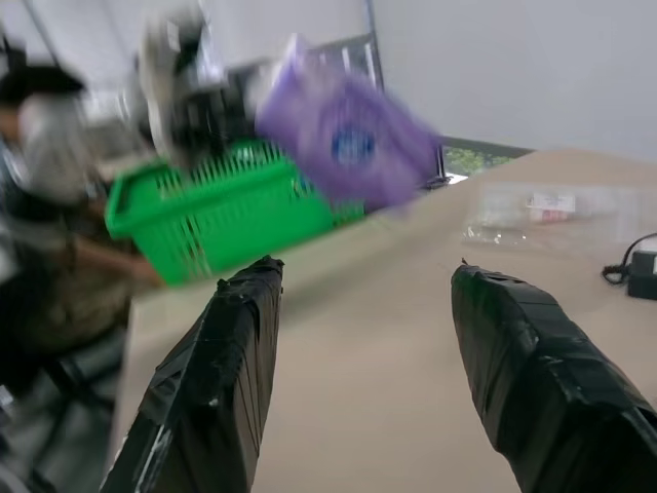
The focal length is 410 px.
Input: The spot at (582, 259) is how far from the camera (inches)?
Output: That's 16.5 inches.
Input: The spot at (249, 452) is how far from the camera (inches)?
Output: That's 2.6 inches.
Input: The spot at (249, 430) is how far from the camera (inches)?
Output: That's 2.6 inches.
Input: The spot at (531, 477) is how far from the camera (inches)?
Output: That's 2.6 inches.
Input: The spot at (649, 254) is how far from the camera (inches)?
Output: That's 14.3 inches.
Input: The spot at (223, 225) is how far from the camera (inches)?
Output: That's 22.9 inches.
